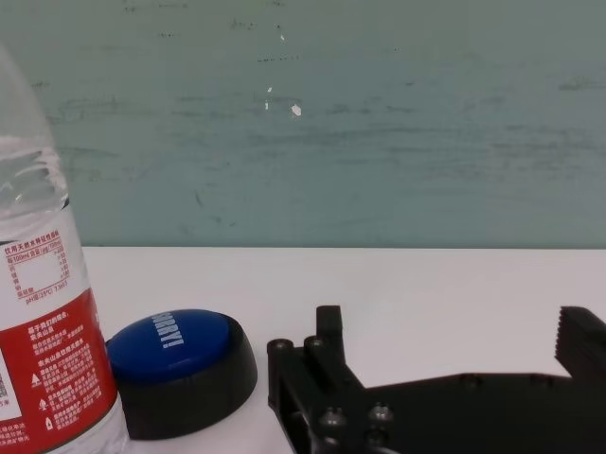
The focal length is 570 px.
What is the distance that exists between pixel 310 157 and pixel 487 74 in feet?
0.511

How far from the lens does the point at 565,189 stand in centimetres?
44.9

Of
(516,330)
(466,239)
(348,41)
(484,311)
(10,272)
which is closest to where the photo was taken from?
(10,272)

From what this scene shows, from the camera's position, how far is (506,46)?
1.389ft

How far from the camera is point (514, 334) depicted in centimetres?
34.8

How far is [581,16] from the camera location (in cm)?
40.4

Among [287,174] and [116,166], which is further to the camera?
[116,166]

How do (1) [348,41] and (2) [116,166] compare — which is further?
(2) [116,166]

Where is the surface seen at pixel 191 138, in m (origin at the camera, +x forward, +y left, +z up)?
(0.518, 0.108, 0.087)

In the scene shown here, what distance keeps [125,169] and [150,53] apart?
0.113 meters

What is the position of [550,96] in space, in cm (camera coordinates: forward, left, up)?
(42.7, -17.7, 10.3)

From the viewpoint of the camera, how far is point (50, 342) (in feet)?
0.709

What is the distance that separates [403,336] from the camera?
357 millimetres

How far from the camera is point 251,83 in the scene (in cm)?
48.5

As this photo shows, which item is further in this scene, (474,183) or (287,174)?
(287,174)

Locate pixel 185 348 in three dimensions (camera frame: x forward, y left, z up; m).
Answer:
(0.289, 0.063, -0.057)

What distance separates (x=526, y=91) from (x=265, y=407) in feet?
0.983

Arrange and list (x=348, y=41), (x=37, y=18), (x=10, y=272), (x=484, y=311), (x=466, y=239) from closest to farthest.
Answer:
(x=10, y=272) < (x=484, y=311) < (x=348, y=41) < (x=466, y=239) < (x=37, y=18)

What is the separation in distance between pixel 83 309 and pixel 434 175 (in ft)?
1.043

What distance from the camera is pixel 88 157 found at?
0.555 metres

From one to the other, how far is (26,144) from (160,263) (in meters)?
0.320

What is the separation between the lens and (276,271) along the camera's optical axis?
476 millimetres

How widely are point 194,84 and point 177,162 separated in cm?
7.4
